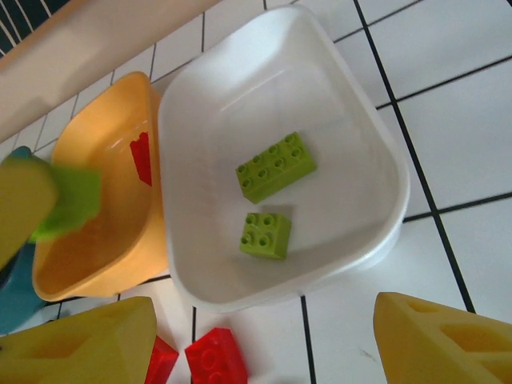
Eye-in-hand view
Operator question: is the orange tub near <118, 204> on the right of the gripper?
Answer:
No.
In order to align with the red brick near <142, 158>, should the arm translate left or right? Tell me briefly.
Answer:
From what I can see, left.
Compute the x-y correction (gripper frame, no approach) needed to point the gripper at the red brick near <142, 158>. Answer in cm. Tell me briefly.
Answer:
Move the gripper 13.3 cm left and 5.0 cm down.
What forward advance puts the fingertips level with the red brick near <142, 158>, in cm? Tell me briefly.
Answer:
Around 27.3 cm forward.
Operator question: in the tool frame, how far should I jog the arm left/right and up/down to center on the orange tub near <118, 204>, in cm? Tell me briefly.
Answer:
You'd move 16.9 cm left and 10.7 cm down.
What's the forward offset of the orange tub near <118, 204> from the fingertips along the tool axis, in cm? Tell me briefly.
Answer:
About 26.7 cm along the axis.
